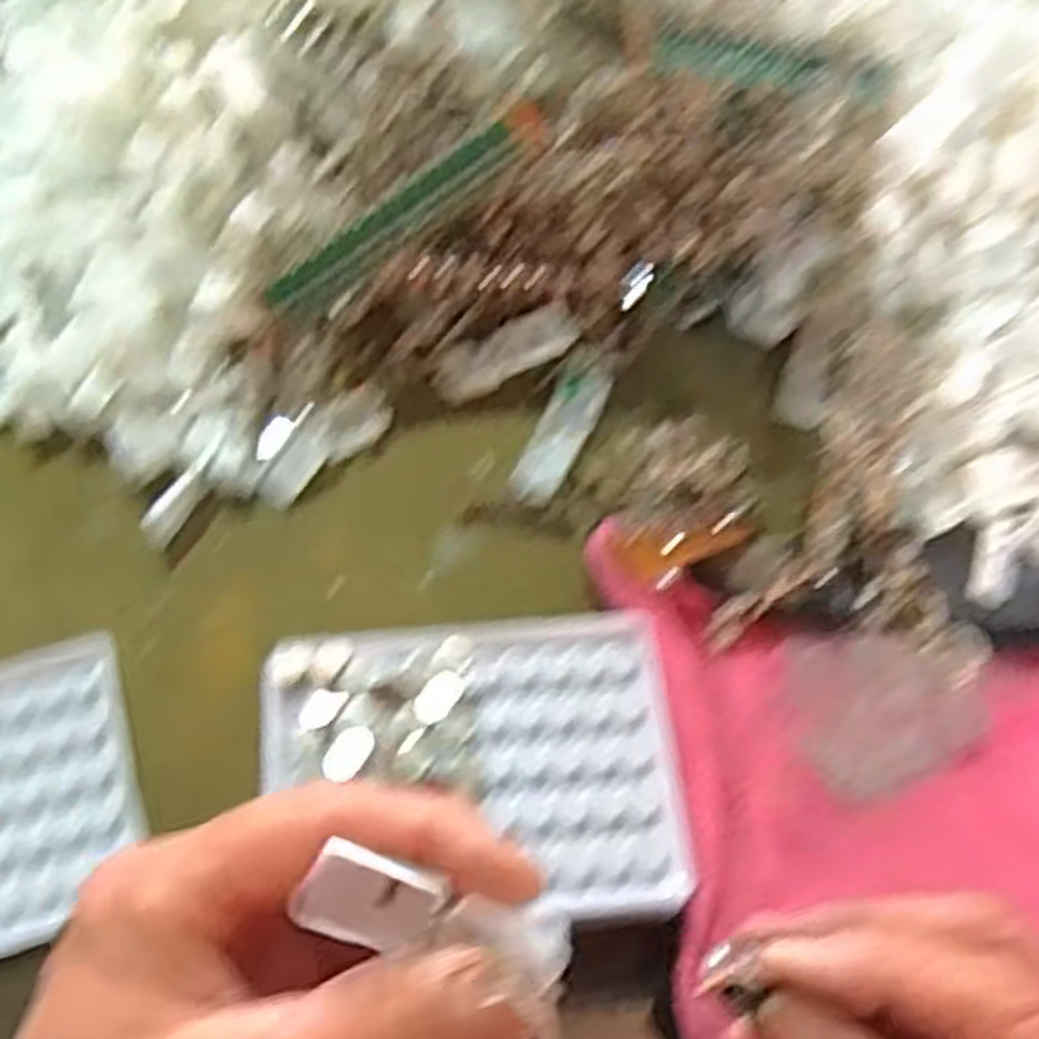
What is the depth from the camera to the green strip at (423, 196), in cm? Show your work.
Opposite edges: (279, 314), (543, 109)
Actual size across the view: about 12.6 cm
Size in the image = sqrt((543 - 279)^2 + (314 - 109)^2) = 334 px
Focal length: about 1020 px
Depth = focal length * actual size / size in the image = 1020 * 12.6 / 334 = 38.5 cm
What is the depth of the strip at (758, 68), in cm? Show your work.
Opposite edges: (656, 41), (889, 90)
Actual size across the view: about 9.1 cm
Size in the image = sqrt((889 - 656)^2 + (90 - 41)^2) = 238 px
Depth = focal length * actual size / size in the image = 1020 * 9.1 / 238 = 39.0 cm
